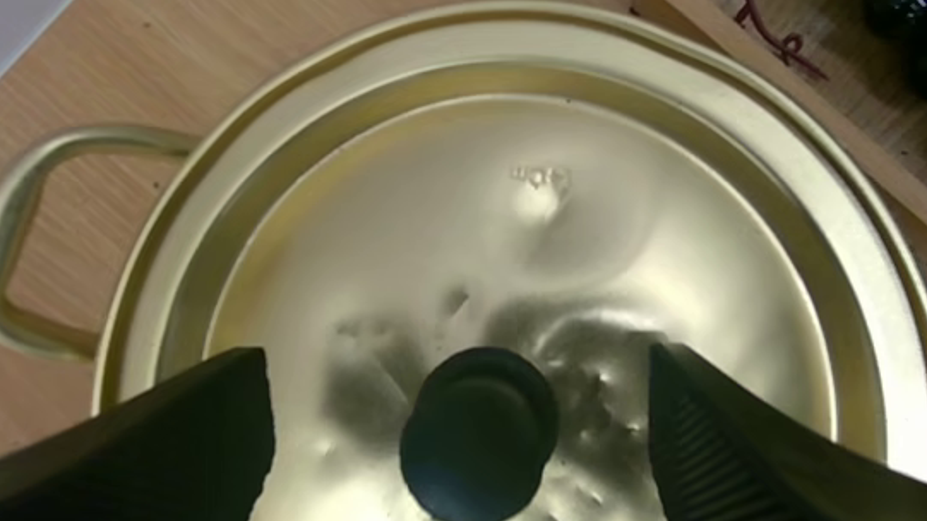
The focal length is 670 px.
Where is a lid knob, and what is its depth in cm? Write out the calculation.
Position in the image: (477, 434)
Endpoints: (412, 410), (545, 465)
Size in the image = √((545 − 412)² + (465 − 410)²) = 144 px
Real size ≈ 2.4 cm
Distance = focal length × real size / size in the image = 670 × 2.4 / 144 = 11.2 cm
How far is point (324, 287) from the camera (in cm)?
14.3
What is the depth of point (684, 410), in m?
0.099
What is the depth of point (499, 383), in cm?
11.5
